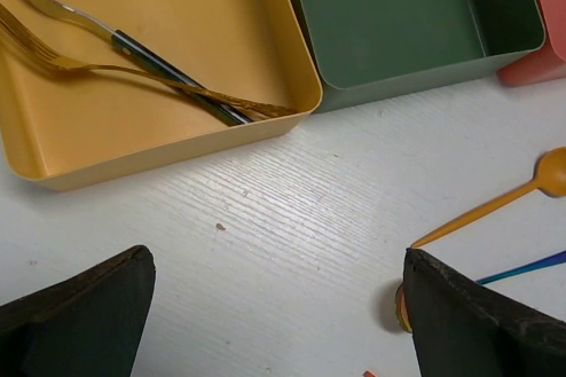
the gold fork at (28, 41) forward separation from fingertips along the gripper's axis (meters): 0.18
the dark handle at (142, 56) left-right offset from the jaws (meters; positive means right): -0.10
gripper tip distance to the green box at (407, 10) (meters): 0.30
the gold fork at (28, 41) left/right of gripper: left
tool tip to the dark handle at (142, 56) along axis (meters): 0.19
